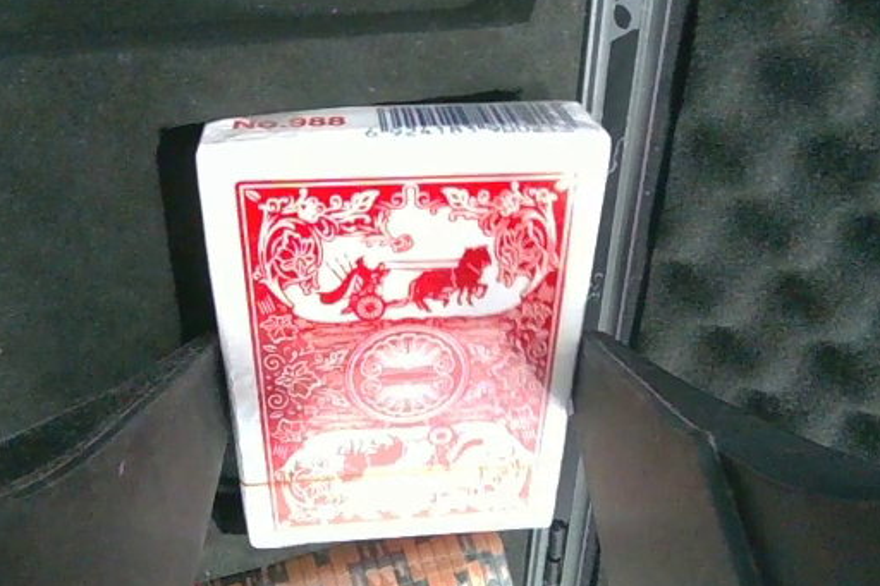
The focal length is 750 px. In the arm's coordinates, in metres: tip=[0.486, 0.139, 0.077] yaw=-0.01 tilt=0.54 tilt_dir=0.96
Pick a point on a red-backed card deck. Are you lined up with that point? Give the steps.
Red-backed card deck: pixel (401, 219)
Spot straight below the gripper: (400, 339)
Error right in the image ≈ -0.005 m
Error up in the image ≈ 0.034 m
Image right, in the arm's axes = (cos(yaw), sin(yaw)) = (cos(-0.01), sin(-0.01)) = (1.000, -0.010)
Image up, in the arm's axes = (-sin(yaw), cos(yaw)) = (0.010, 1.000)
Move = error right · image right + error up · image up = -0.005 · (1.000, -0.010) + 0.034 · (0.010, 1.000) = (-0.005, 0.034) m
Target = tip + move = (0.486, 0.139) + (-0.005, 0.034) = (0.481, 0.173) m
Length of the move = √((-0.005)² + 0.034²) = 0.034 m
Lined up (within 0.02 m)? 0.034 ≥ 0.02, so no
